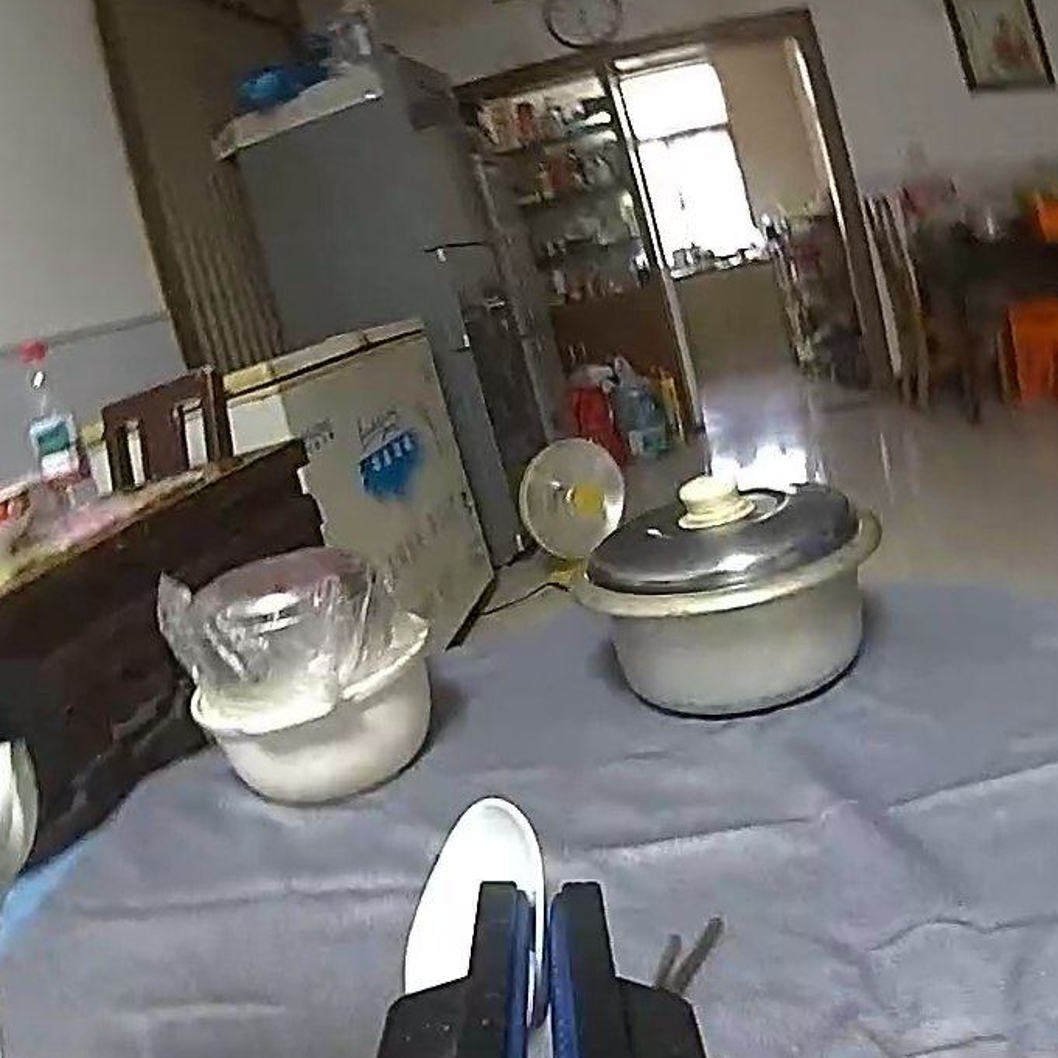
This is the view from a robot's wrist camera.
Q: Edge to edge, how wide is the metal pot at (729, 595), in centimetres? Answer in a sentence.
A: The metal pot at (729, 595) has a width of 19.8 centimetres.
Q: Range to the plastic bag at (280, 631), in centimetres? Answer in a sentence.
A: Looking through the camera, the plastic bag at (280, 631) is about 62.0 centimetres away.
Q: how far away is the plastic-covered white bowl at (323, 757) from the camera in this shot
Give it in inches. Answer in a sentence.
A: Measured from the camera, the plastic-covered white bowl at (323, 757) is 25.1 inches away.
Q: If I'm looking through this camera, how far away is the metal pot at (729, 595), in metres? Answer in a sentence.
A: Measured from the camera, the metal pot at (729, 595) is 0.581 metres away.
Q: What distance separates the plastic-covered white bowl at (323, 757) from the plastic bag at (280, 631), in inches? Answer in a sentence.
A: Going straight from the plastic-covered white bowl at (323, 757) to the plastic bag at (280, 631) covers 3.6 inches.
